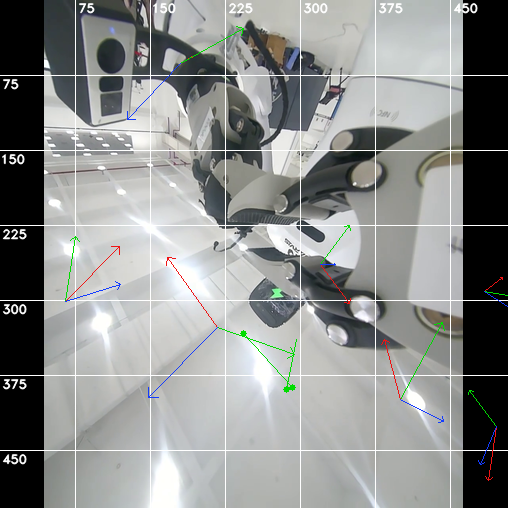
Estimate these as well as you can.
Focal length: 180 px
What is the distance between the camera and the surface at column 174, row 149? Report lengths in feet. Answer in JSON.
{"value_ft": 22.3}
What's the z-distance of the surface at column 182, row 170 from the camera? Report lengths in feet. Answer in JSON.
{"value_ft": 23.2}
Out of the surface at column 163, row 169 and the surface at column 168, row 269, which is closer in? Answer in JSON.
{"value": "surface at column 168, row 269"}
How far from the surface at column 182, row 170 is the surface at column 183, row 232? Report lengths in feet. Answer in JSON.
{"value_ft": 11.0}
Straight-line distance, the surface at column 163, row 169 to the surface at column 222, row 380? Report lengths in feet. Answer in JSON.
{"value_ft": 22.5}
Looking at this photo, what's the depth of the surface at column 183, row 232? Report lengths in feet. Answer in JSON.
{"value_ft": 16.6}
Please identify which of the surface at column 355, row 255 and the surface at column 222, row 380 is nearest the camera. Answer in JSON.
{"value": "surface at column 355, row 255"}
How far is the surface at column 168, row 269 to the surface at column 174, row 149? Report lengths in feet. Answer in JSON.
{"value_ft": 16.3}
